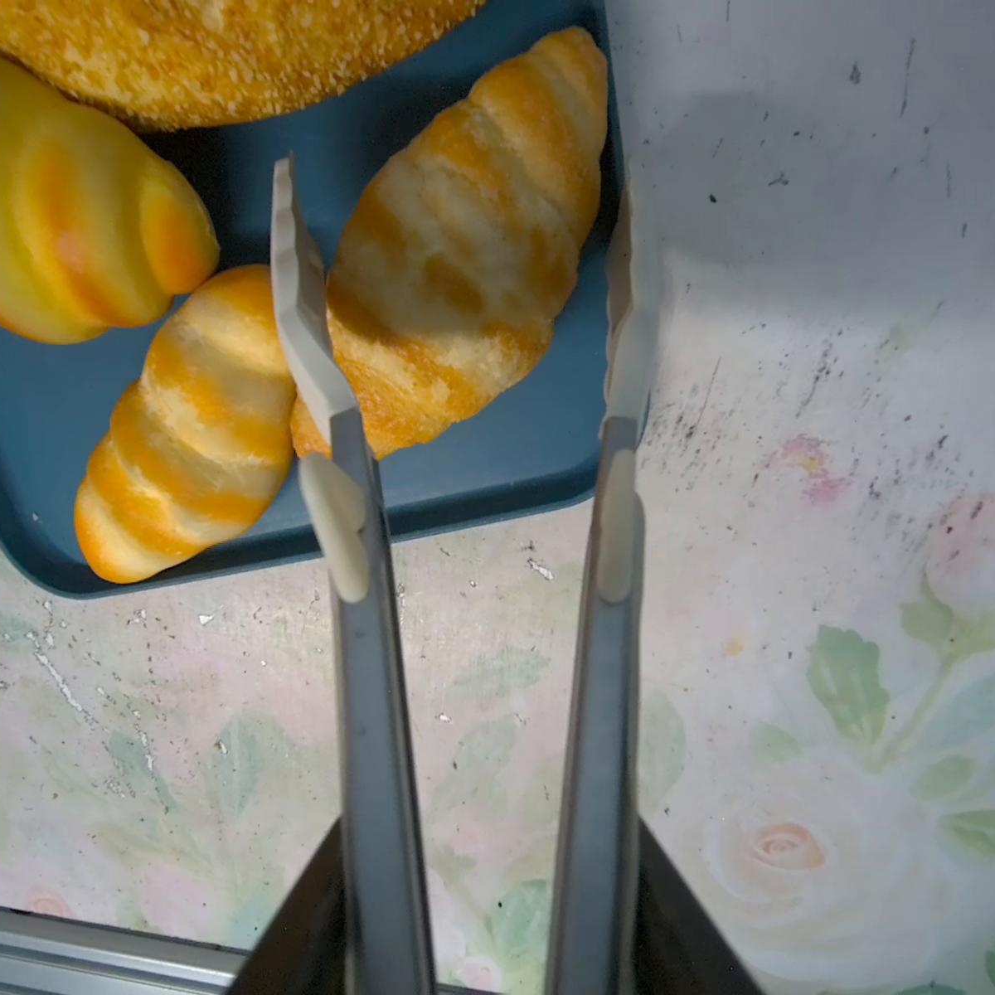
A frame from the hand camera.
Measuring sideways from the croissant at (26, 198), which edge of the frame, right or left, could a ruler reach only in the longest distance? right
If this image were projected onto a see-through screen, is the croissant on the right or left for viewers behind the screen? right
